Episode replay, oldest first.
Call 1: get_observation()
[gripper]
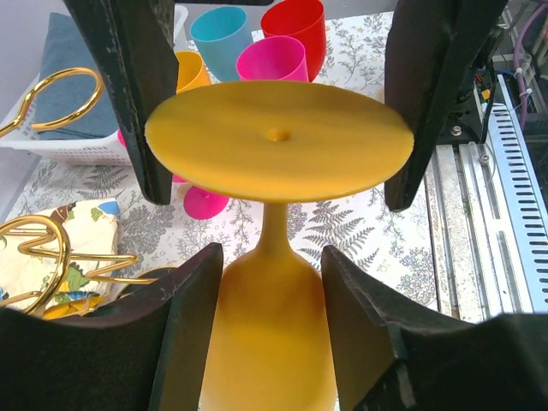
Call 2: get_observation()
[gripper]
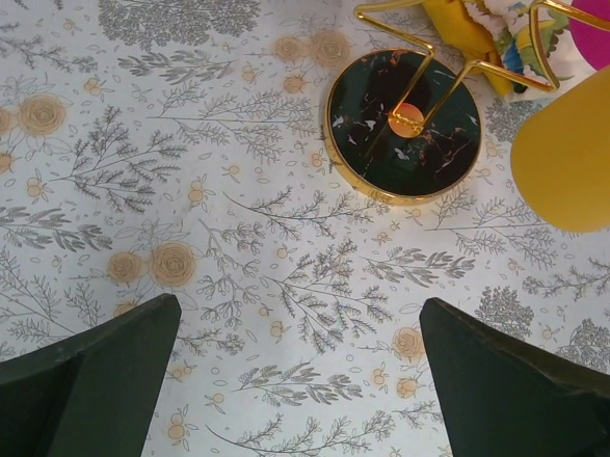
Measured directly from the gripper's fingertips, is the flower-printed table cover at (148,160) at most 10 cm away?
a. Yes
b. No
b.
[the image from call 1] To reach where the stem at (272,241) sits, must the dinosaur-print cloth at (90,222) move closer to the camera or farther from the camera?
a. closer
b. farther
a.
